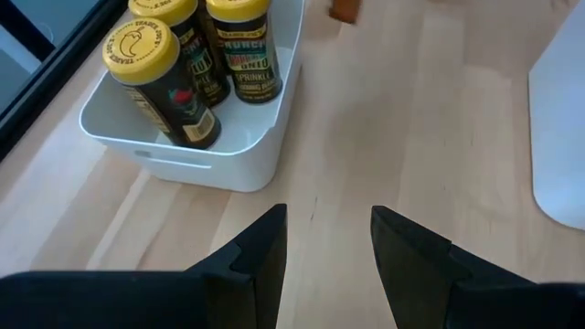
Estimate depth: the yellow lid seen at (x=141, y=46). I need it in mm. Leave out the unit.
190
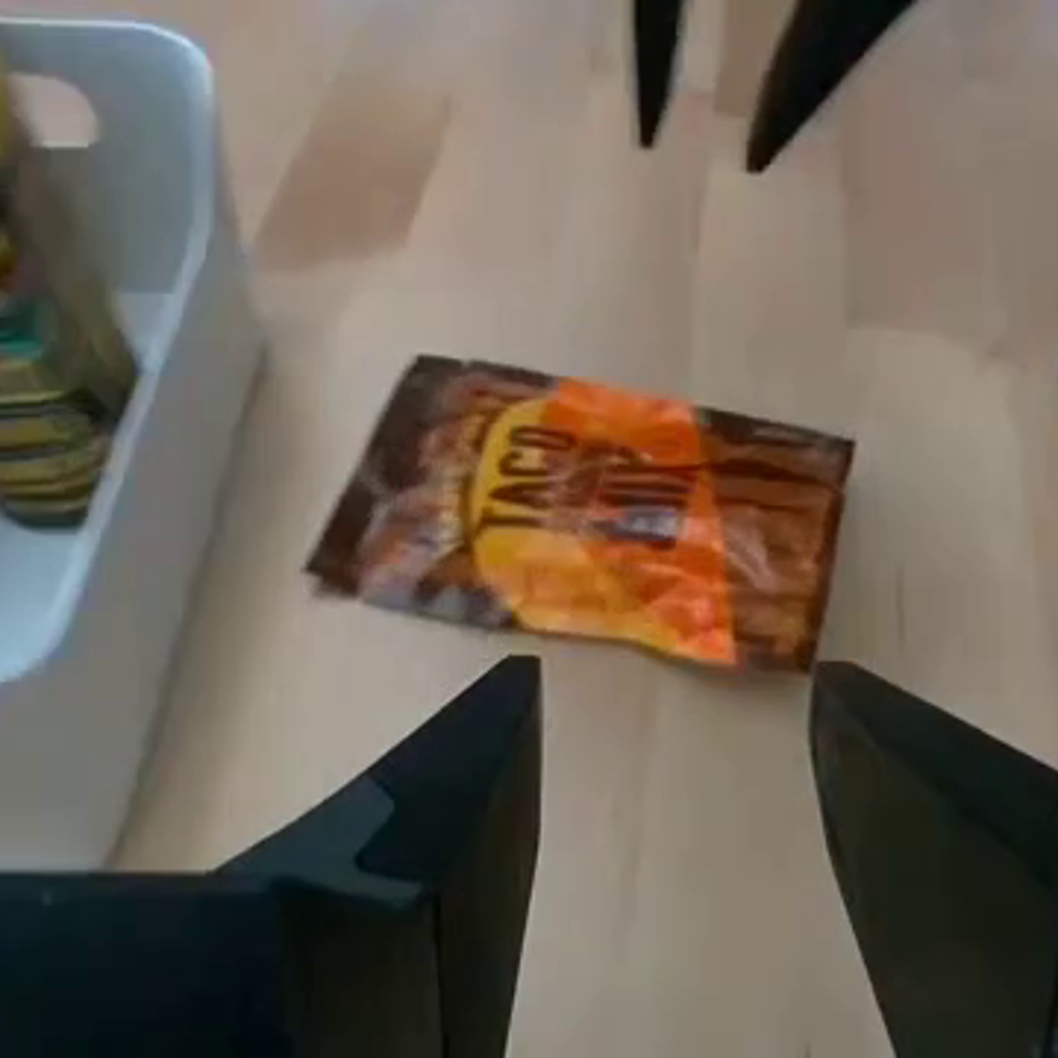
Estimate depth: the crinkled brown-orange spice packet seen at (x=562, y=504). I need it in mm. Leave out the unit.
240
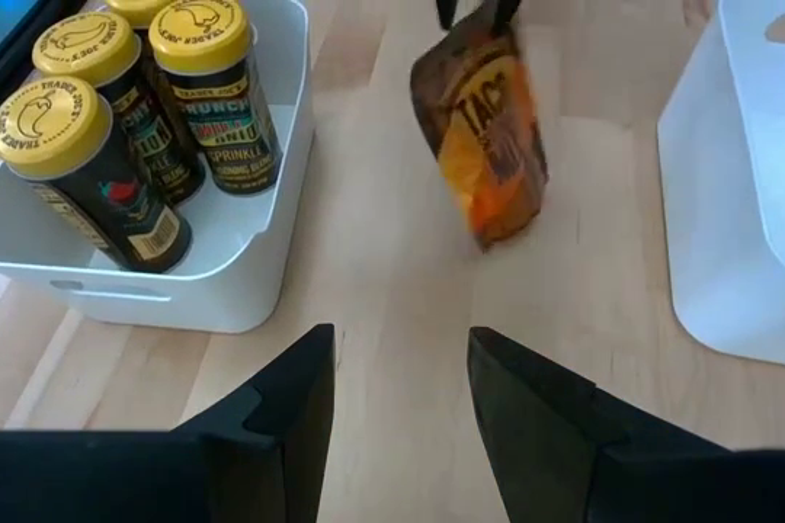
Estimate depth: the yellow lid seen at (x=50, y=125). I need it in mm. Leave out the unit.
196
